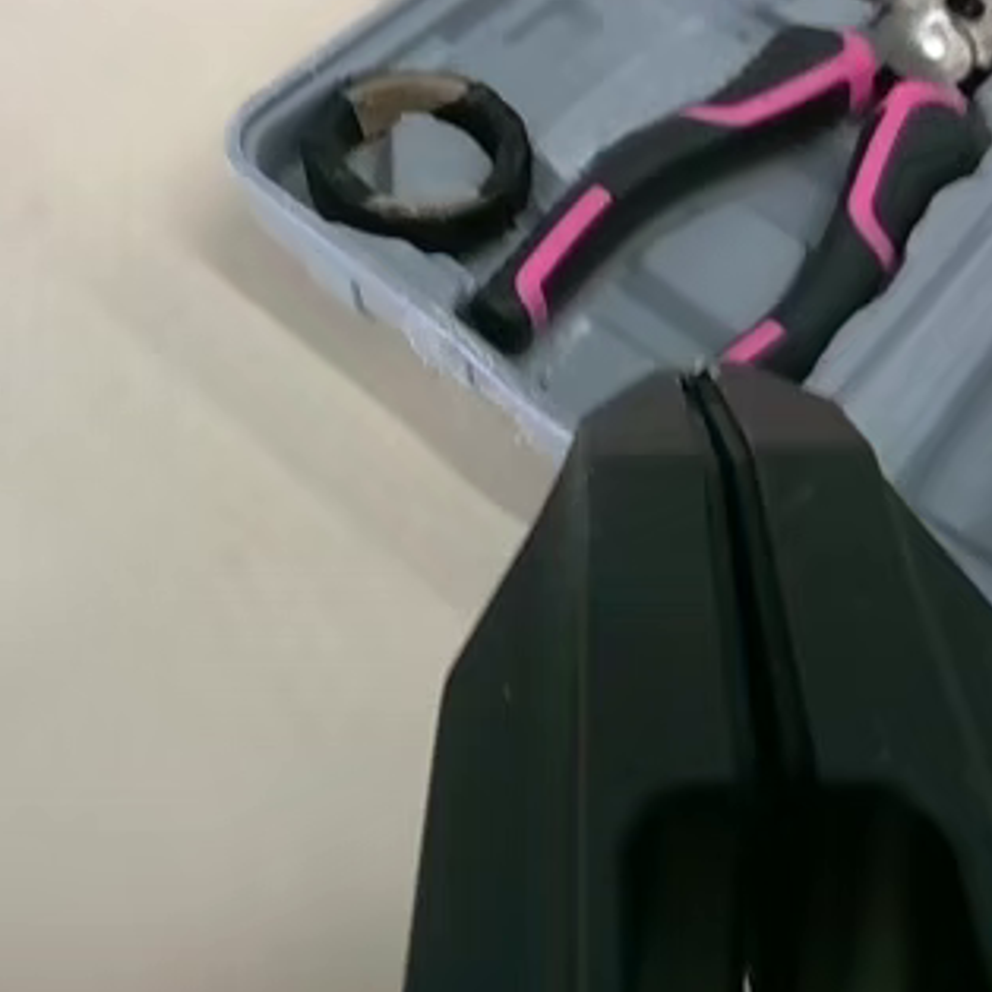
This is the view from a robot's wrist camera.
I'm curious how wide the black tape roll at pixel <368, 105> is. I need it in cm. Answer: 4 centimeters
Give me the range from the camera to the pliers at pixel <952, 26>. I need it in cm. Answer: 26 centimeters
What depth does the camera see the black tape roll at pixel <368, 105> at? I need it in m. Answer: 0.24 meters
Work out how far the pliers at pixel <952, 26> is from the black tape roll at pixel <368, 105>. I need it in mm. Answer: 124 millimeters
